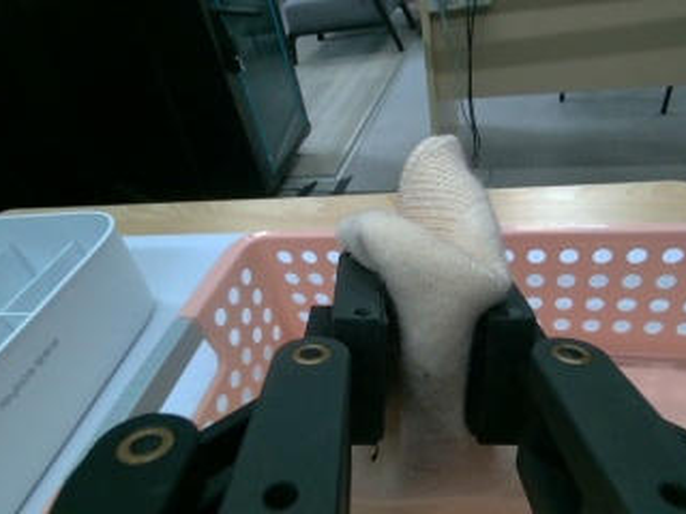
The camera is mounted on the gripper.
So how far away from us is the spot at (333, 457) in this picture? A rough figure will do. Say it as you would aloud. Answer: five centimetres
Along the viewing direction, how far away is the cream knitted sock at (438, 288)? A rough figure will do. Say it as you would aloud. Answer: eight centimetres
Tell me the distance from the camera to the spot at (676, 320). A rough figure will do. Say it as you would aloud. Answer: twenty-two centimetres
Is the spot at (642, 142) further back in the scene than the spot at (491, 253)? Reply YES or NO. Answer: YES
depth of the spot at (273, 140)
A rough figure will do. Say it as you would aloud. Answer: one hundred seventy-five centimetres
